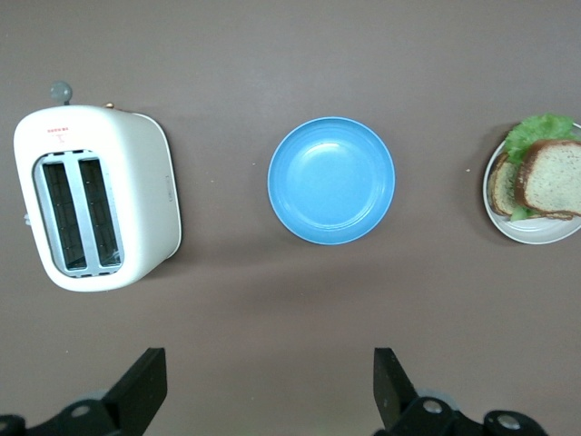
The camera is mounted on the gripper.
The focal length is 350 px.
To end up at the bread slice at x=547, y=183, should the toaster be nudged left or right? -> right
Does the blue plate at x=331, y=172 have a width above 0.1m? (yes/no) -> yes
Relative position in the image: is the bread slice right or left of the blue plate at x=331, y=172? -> right
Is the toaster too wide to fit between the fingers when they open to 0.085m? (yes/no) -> yes
